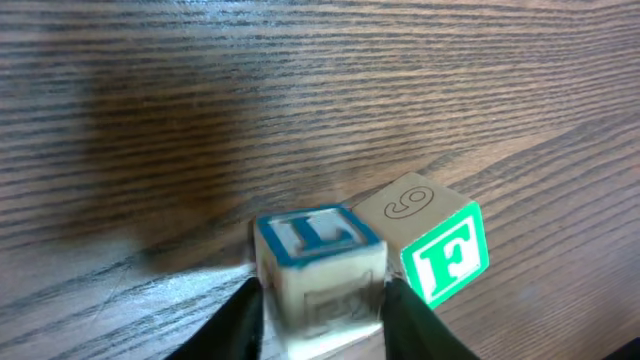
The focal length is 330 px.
The distance from the fingertips to the block at 425,219 is 1.5 inches.
